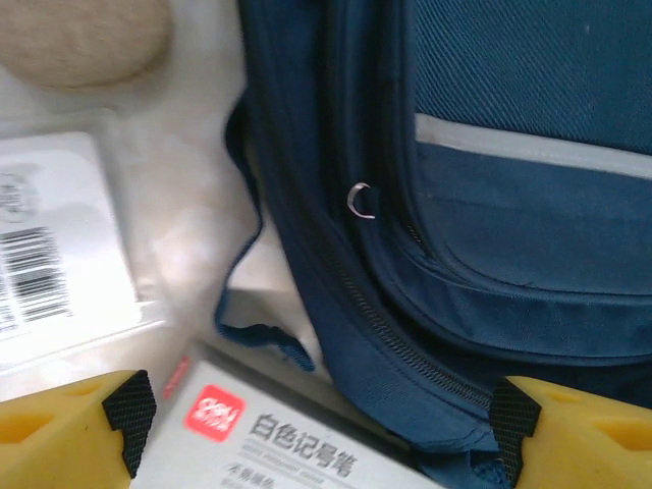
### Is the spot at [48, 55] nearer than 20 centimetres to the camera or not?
Yes.

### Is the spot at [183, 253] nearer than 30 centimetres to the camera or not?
Yes.

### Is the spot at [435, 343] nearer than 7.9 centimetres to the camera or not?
No.

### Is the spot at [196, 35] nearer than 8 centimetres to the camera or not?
No.

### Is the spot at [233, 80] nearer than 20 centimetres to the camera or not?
Yes.

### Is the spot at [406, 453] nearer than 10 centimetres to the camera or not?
No.

